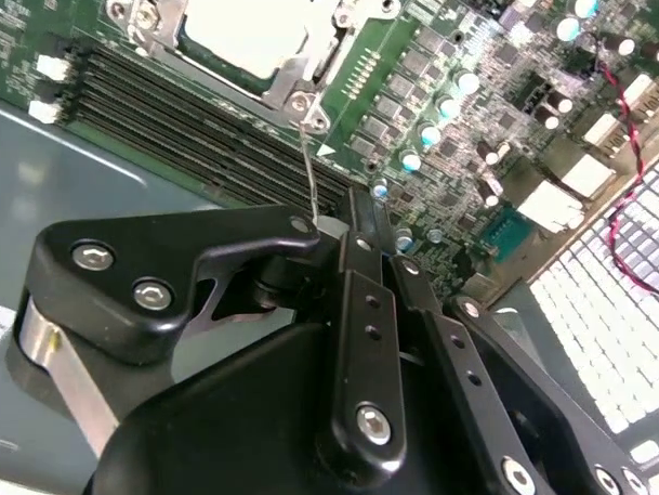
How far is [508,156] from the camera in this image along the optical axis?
20.2cm

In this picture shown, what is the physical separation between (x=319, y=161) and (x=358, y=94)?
0.036 metres

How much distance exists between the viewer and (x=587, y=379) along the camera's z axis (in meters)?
0.151

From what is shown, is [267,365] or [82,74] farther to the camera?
[82,74]

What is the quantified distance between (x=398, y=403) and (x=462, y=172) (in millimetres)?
161

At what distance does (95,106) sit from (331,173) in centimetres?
11.1

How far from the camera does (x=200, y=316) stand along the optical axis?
0.308 feet

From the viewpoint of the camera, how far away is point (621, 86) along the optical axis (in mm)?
172

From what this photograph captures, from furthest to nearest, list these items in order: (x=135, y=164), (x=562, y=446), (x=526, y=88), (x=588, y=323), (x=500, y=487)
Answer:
(x=135, y=164), (x=526, y=88), (x=588, y=323), (x=562, y=446), (x=500, y=487)

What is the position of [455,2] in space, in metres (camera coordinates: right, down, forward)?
(0.050, -0.097, 0.168)

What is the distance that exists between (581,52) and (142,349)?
7.69 inches

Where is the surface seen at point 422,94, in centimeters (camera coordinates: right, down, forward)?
(4.1, -6.7, 18.6)

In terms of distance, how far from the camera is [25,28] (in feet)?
0.581

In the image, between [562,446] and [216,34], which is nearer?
[562,446]

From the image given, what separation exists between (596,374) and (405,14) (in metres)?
0.153

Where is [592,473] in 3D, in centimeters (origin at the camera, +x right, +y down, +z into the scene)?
(4.6, 4.0, 7.5)

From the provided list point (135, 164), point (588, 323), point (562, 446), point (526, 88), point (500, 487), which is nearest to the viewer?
point (500, 487)

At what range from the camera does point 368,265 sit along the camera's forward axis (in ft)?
0.354

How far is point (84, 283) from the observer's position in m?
0.067

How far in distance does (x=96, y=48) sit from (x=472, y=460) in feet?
0.656

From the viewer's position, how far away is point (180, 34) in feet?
0.563

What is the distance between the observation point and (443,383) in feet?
0.264
